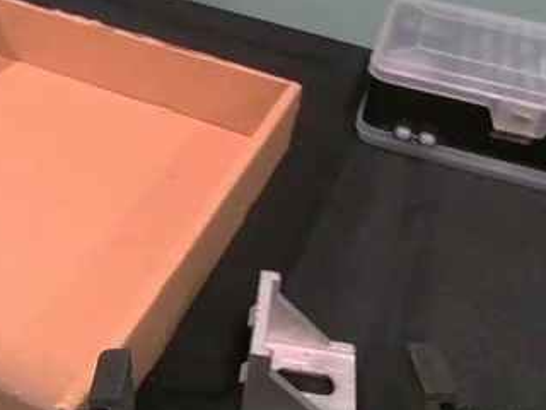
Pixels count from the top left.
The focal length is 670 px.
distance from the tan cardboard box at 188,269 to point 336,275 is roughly 75 mm
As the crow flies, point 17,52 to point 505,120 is 272 mm.
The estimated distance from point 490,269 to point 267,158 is 112 mm.
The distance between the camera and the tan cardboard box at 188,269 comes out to 251 mm.
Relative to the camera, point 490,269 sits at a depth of 313 mm.
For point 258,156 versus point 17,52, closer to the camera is point 258,156.
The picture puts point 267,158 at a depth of 318 mm.
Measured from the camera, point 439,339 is 280 mm away.
